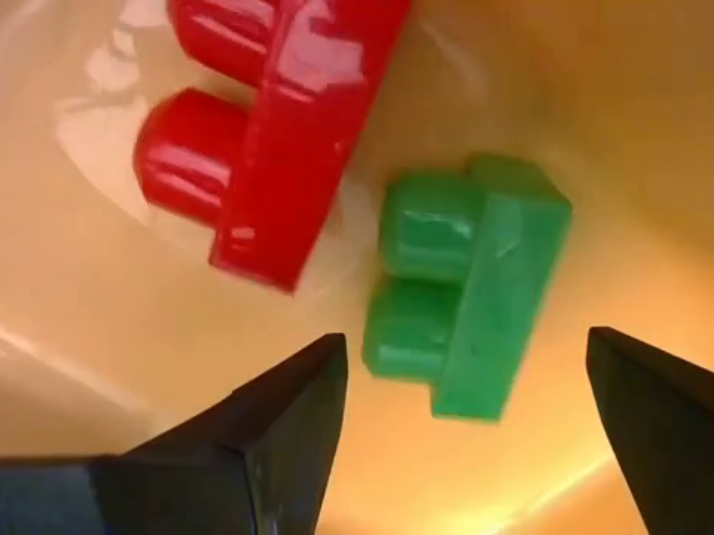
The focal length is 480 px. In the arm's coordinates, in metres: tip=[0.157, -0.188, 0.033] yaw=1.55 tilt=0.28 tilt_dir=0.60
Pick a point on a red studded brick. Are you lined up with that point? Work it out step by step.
Red studded brick: pixel (268, 127)
Going straight down, the gripper lands at: (450, 333)
Offset right in the picture ≈ -0.034 m
Offset up in the picture ≈ 0.051 m
Picture right, in the arm's axes = (cos(yaw), sin(yaw)) = (cos(1.55), sin(1.55)) = (0.021, 1.000)
Picture up, in the arm's axes = (-sin(yaw), cos(yaw)) = (-1.000, 0.021)
Move = offset right * picture right + offset up * picture up = -0.034 * (0.021, 1.000) + 0.051 * (-1.000, 0.021) = (-0.052, -0.033) m
New position = tip + move = (0.157, -0.188) + (-0.052, -0.033) = (0.105, -0.221) m
Length of the move = sqrt((-0.052)^2 + (-0.033)^2) = 0.062 m
Lined up (within 0.02 m)? 0.062 >= 0.02, so no
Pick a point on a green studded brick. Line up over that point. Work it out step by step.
Green studded brick: pixel (467, 283)
Going straight down, the gripper lands at: (450, 333)
Offset right in the picture ≈ 0.005 m
Offset up in the picture ≈ 0.013 m
Picture right, in the arm's axes = (cos(yaw), sin(yaw)) = (cos(1.55), sin(1.55)) = (0.021, 1.000)
Picture up, in the arm's axes = (-sin(yaw), cos(yaw)) = (-1.000, 0.021)
Move = offset right * picture right + offset up * picture up = 0.005 * (0.021, 1.000) + 0.013 * (-1.000, 0.021) = (-0.013, 0.005) m
New position = tip + move = (0.157, -0.188) + (-0.013, 0.005) = (0.144, -0.183) m
Length of the move = sqrt((-0.013)^2 + 0.005^2) = 0.014 m
Lined up before the move (within 0.02 m)? 0.014 < 0.02, so yes
